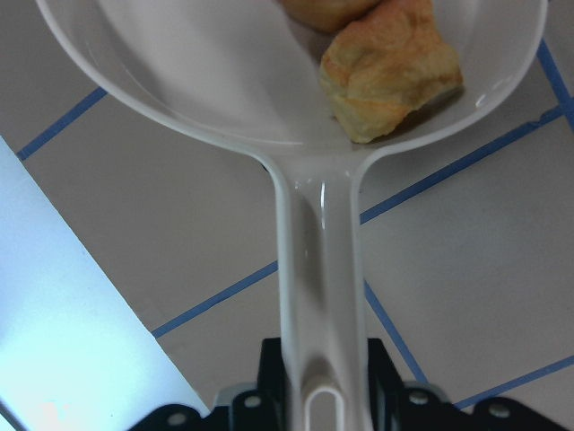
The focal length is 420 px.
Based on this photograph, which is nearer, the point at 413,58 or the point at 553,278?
the point at 413,58

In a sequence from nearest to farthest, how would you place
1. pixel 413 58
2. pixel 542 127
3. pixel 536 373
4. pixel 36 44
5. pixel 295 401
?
1. pixel 295 401
2. pixel 413 58
3. pixel 542 127
4. pixel 36 44
5. pixel 536 373

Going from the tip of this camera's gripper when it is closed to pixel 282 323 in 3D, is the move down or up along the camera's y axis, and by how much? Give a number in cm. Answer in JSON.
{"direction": "up", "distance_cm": 2.2}

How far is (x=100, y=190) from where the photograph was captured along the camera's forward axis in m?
0.415

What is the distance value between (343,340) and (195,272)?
0.315m

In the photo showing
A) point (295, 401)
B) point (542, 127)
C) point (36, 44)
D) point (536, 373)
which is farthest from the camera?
point (536, 373)

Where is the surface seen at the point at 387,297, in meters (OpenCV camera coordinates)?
(0.098, 0.080, 0.414)

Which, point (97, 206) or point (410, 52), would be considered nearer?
point (410, 52)

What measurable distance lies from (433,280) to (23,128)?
1.396ft

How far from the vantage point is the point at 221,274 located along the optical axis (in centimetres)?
42.5

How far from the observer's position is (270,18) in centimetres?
21.3

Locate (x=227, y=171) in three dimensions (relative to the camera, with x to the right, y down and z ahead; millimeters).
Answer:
(-59, -43, 395)

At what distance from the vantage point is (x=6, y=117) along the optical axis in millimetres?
404

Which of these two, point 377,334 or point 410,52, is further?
point 377,334

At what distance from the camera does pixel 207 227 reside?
0.413 m

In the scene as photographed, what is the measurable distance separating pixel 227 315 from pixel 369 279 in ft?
0.500

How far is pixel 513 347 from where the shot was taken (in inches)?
16.23

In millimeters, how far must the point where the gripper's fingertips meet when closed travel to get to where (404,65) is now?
138

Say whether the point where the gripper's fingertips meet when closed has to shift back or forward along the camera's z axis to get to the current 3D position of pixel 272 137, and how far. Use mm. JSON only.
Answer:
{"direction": "forward", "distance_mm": 43}

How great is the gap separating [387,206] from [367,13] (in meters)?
0.203

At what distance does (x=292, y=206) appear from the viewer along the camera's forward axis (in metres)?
0.143

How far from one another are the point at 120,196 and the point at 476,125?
0.339 metres

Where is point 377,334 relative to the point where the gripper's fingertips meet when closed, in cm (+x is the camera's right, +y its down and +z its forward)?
(7.8, 6.3, 26.7)

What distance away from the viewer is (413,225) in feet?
1.280

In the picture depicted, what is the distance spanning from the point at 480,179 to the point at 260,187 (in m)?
0.199

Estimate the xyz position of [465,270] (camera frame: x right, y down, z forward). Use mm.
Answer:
(167, 51, 396)

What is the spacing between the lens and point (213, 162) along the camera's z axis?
39.4 cm
